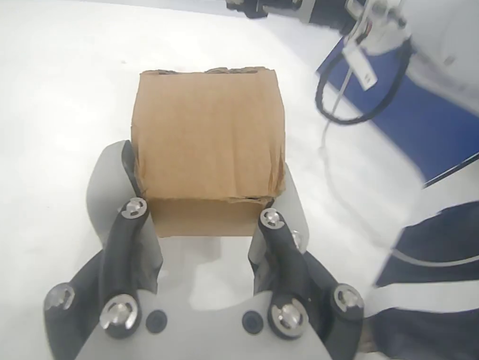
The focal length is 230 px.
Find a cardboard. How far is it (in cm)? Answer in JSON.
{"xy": [208, 136], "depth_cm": 11.1}
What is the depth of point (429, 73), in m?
0.179
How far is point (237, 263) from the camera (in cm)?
21.2
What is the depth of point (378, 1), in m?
0.158
